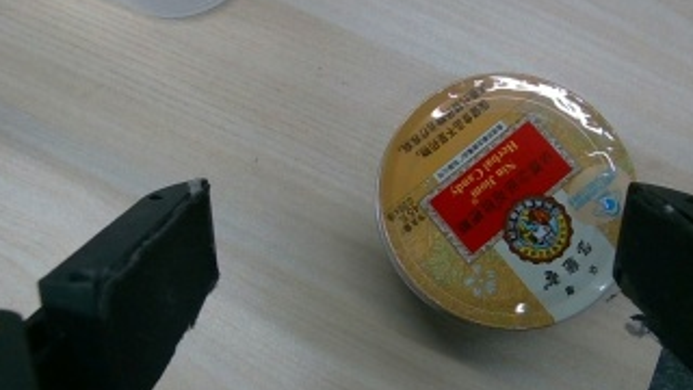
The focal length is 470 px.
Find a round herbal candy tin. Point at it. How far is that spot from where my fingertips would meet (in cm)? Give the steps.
Where the fingertips would meet: pixel (408, 200), depth ≈ 11.2 cm
Round herbal candy tin: pixel (507, 172), depth ≈ 12.7 cm
Forward = object depth − fingertip depth = 12.7 − 11.2 = 1.5 cm
Right of the fingertips ≈ 2.8 cm
Down from the fingertips ≈ -0.7 cm
Distance = √(forward² + right² + down²) = √(1.5² + 2.8² + (-0.7)²) = 3.3 cm
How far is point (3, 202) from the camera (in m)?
0.155
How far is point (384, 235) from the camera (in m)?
0.127
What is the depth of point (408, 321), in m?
0.144
